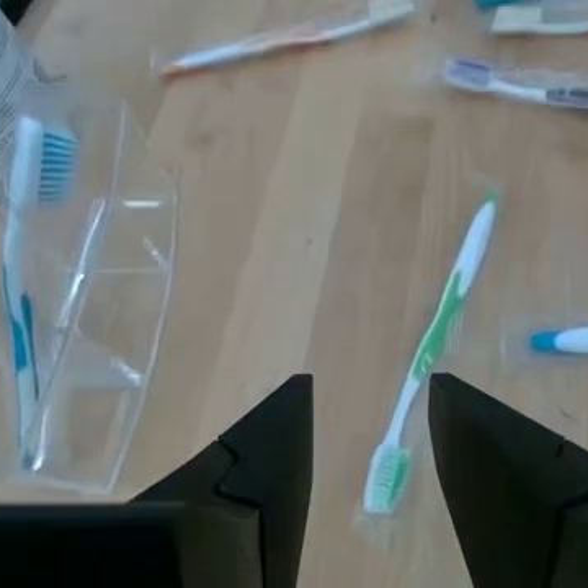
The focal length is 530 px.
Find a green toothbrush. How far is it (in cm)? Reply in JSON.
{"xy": [433, 350], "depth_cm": 26.9}
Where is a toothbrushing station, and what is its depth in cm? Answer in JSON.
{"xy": [95, 350], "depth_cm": 29.4}
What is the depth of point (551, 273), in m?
0.280
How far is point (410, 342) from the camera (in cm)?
27.4
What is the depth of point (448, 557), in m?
0.230
